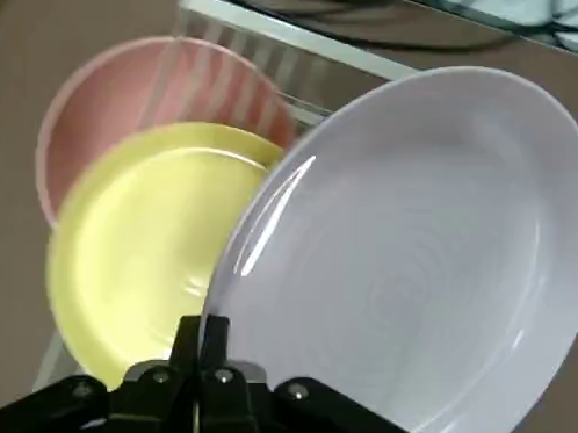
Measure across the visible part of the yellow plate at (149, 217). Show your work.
True size ≈ 17.6 cm
Edges: (79, 361), (200, 124)
Size in pixels = √((200 − 79)² + (361 − 124)²) = 266 px
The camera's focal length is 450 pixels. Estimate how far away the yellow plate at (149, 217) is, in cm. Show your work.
Distance = focal length × true size ÷ size in pixels = 450 × 17.6 ÷ 266 = 29.8 cm
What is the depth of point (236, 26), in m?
0.295
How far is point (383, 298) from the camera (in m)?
0.177
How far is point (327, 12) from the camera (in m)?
0.475
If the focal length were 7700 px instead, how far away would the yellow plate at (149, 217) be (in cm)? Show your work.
Distance = focal length × true size ÷ size in pixels = 7700 × 17.6 ÷ 266 = 509.5 cm
